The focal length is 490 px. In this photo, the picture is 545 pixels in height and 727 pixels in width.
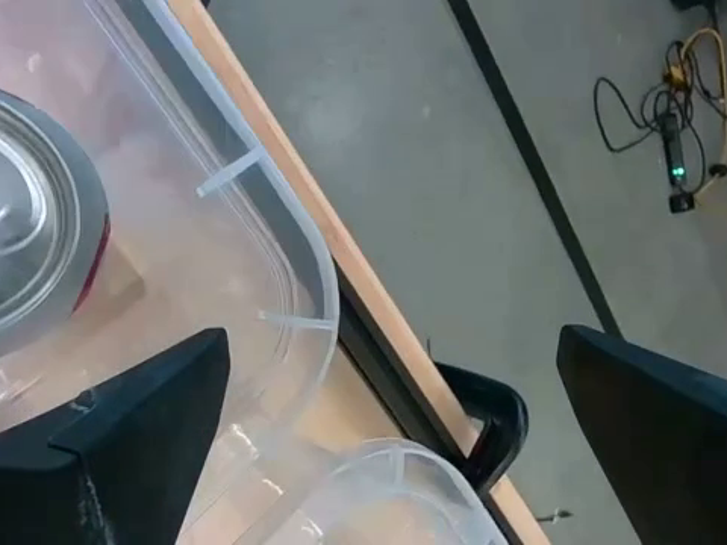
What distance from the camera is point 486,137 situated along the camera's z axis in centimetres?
150.9

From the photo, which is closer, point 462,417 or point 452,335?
point 462,417

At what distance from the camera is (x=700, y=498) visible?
0.245 feet

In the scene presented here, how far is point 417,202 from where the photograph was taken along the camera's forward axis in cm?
137.9

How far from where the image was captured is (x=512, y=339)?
5.121ft

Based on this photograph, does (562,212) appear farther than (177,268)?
Yes

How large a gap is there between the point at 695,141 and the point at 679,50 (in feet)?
1.25

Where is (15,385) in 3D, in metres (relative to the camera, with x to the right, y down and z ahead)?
(-0.147, 0.048, 0.206)

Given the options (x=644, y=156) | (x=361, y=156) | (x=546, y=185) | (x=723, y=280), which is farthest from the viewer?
(x=723, y=280)

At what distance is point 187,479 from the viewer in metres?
0.09

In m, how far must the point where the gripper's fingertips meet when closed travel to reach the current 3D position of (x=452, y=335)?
1.36

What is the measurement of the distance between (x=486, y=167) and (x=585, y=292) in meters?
0.60

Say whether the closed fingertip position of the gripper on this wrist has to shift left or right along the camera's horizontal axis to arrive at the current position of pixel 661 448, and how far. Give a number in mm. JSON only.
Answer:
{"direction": "right", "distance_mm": 41}

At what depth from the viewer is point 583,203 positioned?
172.6 centimetres

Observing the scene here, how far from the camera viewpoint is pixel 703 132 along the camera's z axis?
2.11 m

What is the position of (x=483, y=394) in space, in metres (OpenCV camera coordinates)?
(0.077, 0.078, 0.315)

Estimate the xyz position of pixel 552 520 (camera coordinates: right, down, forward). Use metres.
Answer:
(0.631, 0.829, 1.647)

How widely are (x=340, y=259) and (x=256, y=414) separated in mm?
92

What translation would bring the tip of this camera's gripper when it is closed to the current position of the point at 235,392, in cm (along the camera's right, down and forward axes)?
(-7.5, 4.3, 14.2)

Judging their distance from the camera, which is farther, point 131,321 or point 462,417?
point 462,417

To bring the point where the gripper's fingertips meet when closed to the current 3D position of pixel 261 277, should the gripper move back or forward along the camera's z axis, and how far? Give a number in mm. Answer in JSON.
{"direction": "forward", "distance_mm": 149}

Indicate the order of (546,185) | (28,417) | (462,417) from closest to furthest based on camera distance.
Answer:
(28,417) < (462,417) < (546,185)

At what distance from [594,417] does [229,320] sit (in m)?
0.19

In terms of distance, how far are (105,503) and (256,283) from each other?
196 millimetres

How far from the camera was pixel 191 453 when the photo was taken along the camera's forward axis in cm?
8.8

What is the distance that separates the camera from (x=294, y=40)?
120.0cm

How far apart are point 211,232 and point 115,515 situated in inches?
7.55
